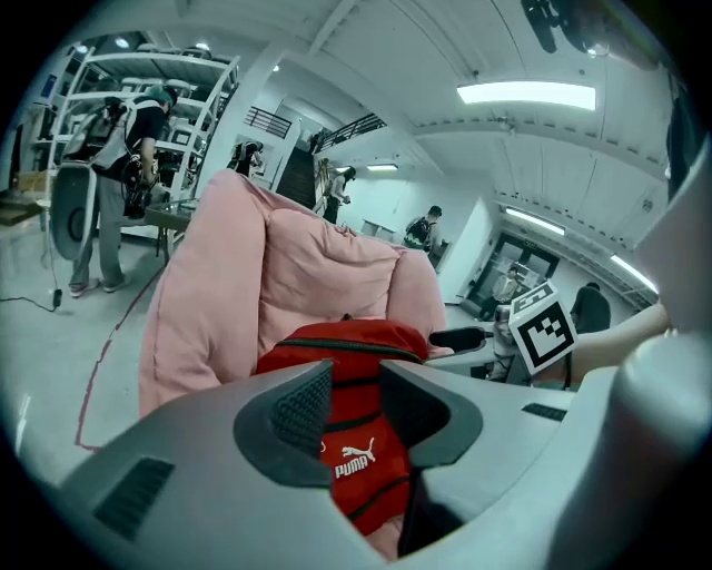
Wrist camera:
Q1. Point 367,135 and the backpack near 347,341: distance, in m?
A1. 4.503

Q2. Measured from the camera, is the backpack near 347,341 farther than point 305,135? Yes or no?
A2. No.

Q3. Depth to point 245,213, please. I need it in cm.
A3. 25.2

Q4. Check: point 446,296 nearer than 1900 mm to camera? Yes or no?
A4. No.

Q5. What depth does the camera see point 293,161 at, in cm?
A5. 454.9

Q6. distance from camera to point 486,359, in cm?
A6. 16.4

